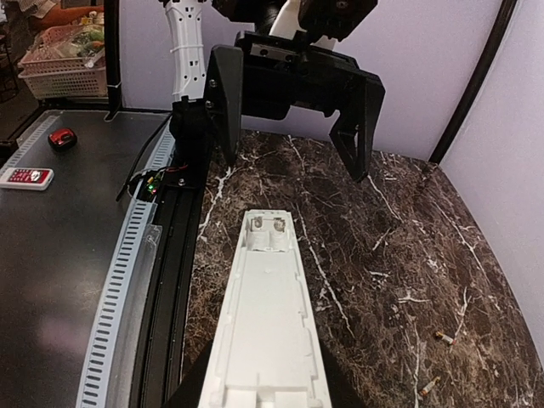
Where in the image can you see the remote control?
(269, 314)

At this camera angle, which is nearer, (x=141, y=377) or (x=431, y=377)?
(x=141, y=377)

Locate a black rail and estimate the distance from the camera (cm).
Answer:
(174, 255), 43.4 cm

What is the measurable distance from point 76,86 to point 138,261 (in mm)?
619

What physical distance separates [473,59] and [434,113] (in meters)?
0.220

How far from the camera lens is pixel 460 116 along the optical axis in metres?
0.746

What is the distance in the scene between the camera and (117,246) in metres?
0.422

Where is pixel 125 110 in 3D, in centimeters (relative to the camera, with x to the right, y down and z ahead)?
(-38.4, -26.2, 71.7)

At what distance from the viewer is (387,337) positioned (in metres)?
0.392

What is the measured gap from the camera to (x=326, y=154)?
0.725m

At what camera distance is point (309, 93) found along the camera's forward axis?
0.741 ft

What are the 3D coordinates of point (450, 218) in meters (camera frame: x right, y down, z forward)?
(0.474, 0.036, 0.636)

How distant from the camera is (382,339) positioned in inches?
15.28

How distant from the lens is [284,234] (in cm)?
14.7

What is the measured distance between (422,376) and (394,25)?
76.5 centimetres

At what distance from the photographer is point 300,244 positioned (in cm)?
49.8

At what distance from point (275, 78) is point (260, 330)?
0.625ft

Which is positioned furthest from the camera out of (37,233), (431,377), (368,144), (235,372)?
(37,233)
